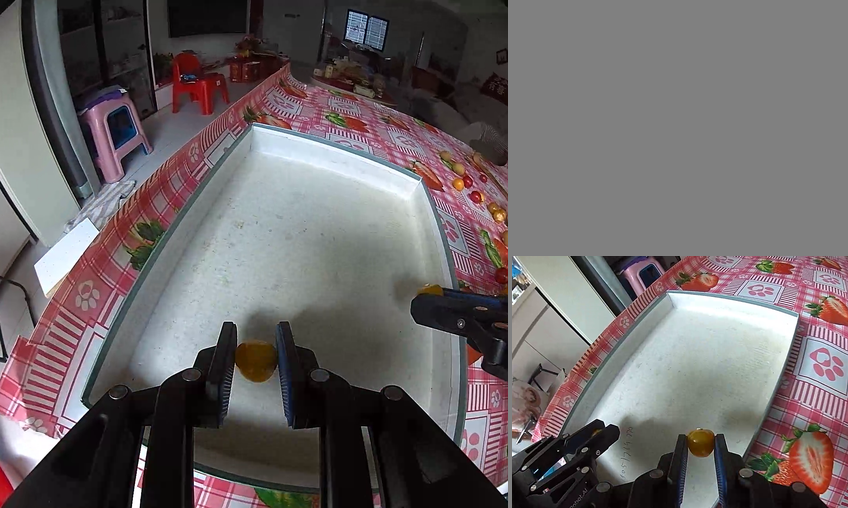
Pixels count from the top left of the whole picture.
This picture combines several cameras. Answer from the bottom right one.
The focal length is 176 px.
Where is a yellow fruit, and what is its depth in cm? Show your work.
Location: (700, 442)
Endpoints: (698, 457), (702, 428)
Size in pixels = sqrt((702 - 698)^2 + (457 - 428)^2) = 29 px
Physical size: about 2.0 cm
Distance = focal length * physical size / size in pixels = 176 * 2.0 / 29 = 12.1 cm
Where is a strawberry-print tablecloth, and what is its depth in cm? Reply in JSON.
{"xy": [830, 367], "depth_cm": 15.9}
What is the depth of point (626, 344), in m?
0.231
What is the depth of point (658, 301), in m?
0.245
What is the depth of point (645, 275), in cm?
109.5
